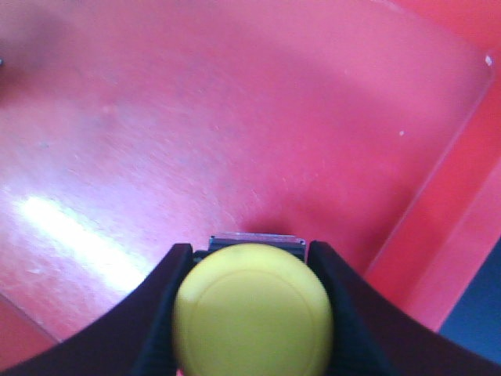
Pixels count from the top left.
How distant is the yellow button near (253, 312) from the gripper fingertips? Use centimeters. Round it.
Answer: It's 3 cm.
